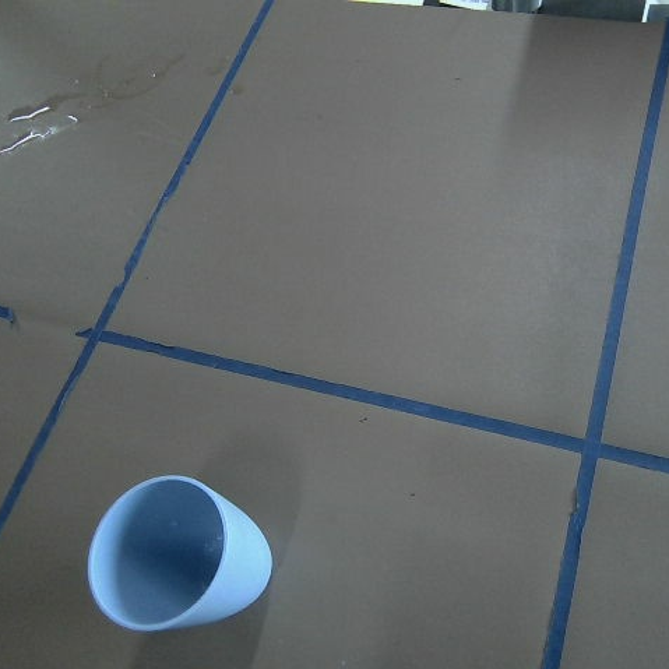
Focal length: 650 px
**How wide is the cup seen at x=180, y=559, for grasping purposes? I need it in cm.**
10.1 cm

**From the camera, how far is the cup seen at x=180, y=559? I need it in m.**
0.428 m

